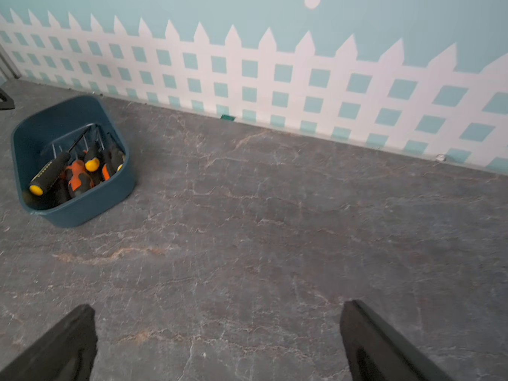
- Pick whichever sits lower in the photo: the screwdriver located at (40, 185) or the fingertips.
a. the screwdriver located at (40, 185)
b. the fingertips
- b
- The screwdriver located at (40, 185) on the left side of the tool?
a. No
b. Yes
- b
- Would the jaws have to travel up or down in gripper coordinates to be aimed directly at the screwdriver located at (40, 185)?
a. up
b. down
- b
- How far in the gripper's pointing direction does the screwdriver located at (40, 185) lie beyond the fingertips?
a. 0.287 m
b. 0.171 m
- a
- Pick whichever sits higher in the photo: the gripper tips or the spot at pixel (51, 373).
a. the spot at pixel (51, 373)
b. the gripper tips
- b
